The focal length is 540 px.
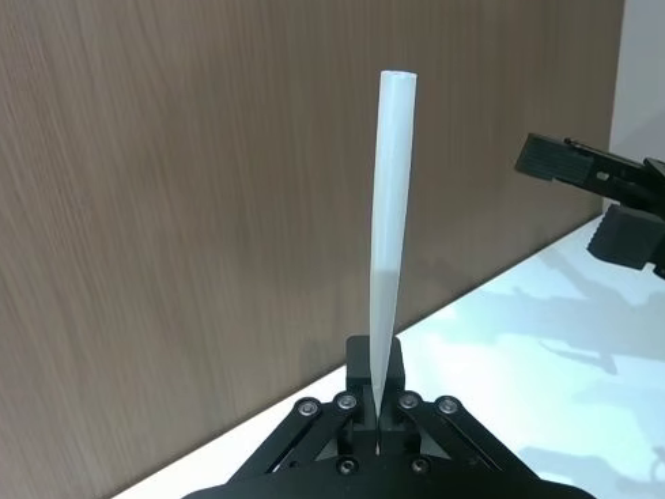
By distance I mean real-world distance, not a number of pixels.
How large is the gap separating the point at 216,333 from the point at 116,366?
3.20 inches

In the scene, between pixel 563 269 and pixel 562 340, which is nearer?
pixel 562 340

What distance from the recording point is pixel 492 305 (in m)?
0.627

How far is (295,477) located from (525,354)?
1.515 ft

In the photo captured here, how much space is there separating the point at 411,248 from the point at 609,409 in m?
0.242

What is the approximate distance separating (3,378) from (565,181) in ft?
1.183

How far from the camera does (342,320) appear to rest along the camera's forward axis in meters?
0.540

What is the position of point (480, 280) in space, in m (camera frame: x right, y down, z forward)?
(0.189, 0.040, 0.676)

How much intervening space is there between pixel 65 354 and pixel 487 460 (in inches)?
12.76

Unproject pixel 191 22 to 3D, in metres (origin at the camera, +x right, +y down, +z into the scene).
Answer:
(-0.096, -0.154, 0.361)

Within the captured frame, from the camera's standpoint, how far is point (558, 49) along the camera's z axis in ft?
2.086

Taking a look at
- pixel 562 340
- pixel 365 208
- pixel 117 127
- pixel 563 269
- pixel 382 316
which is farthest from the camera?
pixel 563 269

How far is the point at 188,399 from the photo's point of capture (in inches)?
17.79

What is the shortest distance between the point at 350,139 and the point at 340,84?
0.161 feet

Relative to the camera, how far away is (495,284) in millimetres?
666

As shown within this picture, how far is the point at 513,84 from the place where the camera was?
0.601 meters

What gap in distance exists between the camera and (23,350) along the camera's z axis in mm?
359

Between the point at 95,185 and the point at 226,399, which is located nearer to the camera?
the point at 95,185

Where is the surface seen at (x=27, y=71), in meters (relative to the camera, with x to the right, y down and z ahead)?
(-0.177, -0.104, 0.312)

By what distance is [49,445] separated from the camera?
389 mm

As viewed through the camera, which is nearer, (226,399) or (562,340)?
(226,399)

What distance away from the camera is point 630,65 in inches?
28.57

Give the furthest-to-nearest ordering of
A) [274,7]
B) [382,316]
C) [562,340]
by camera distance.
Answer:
[562,340] > [274,7] > [382,316]
